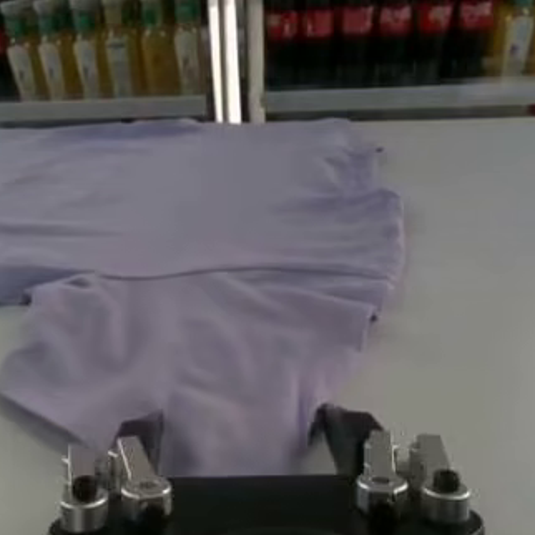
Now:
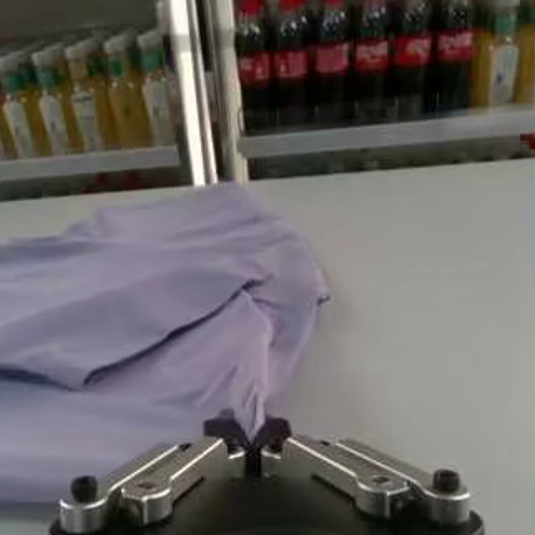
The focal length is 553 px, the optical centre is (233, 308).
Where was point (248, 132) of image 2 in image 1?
[271, 87]
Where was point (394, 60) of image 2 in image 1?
[416, 25]
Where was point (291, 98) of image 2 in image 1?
[315, 57]
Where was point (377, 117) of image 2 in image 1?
[396, 80]
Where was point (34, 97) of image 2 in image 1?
[68, 40]
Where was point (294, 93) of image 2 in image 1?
[319, 52]
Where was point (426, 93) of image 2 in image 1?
[443, 60]
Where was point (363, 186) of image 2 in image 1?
[383, 136]
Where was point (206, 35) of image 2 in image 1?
out of view
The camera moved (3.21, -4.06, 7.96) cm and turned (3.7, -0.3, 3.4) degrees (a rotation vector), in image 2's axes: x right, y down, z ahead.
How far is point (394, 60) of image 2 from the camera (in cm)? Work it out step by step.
Match in image 1: (416, 25)
Lens distortion: small
With the camera's turn undone = (416, 25) rotated by (-3.7, 0.3, -3.4) degrees = (398, 58)
Disparity in x = 398 - 394 = 4 px, too small to triangulate
Depth: about 97.5 cm
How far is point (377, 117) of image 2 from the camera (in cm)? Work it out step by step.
Match in image 1: (396, 80)
Lens distortion: small
With the camera's turn undone = (396, 80) rotated by (-3.7, 0.3, -3.4) degrees = (383, 111)
Disparity in x = 383 - 377 = 6 px, too small to triangulate
Depth: about 102.0 cm
